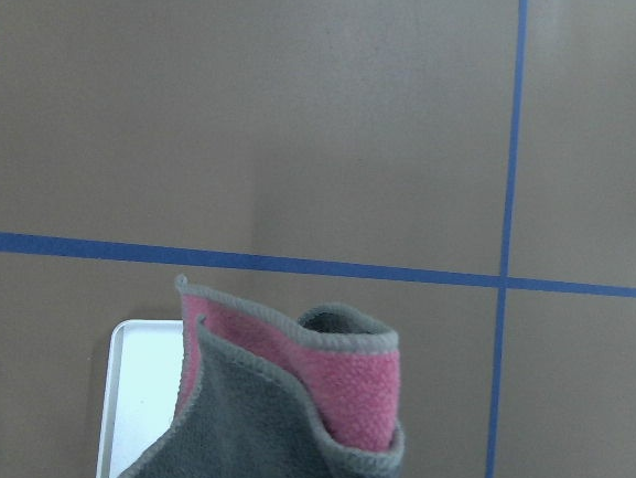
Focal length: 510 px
Given the point at (x=258, y=34) and the point at (x=562, y=155), return the one closer to the camera. the point at (x=258, y=34)
Using depth, how far is the point at (x=550, y=59) from the point at (x=72, y=218)? A rough figure will do. 17 inches
What is the distance between the camera and the point at (x=72, y=218)? A rough figure will do. 11 inches
Could you estimate how far the point at (x=409, y=41) is from the camera? A rough figure will do. 16 inches
Measure how far the point at (x=258, y=34) and the point at (x=311, y=299) are from each other. A rough figure will do. 7 inches
I'd like the distance from the camera to the point at (x=550, y=59). A rough figure will do. 19 inches
The point at (x=624, y=466) closer than the point at (x=311, y=299)? no
How far are the point at (x=409, y=41) and the point at (x=562, y=155) from each other? A rough figure will do. 8 inches
